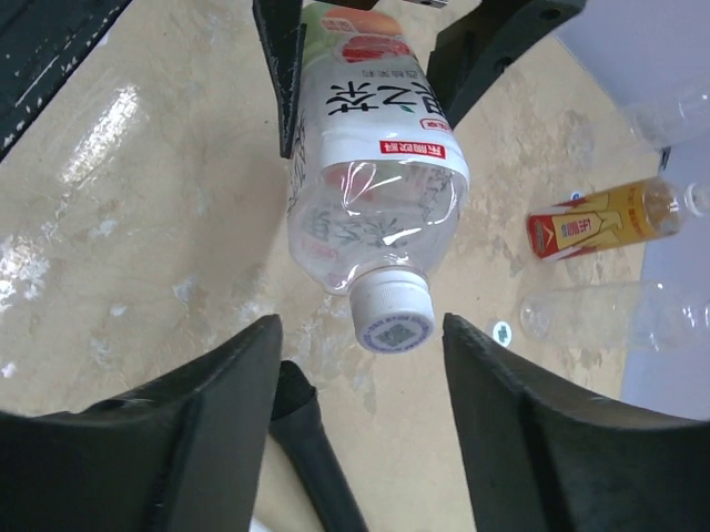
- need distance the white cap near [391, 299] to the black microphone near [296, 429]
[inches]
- 8.0 inches
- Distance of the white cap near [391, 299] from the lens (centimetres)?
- 15.2 centimetres
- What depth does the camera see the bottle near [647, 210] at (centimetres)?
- 41.5 centimetres
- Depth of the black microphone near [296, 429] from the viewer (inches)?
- 12.5 inches
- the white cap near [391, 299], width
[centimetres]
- 2.9 centimetres
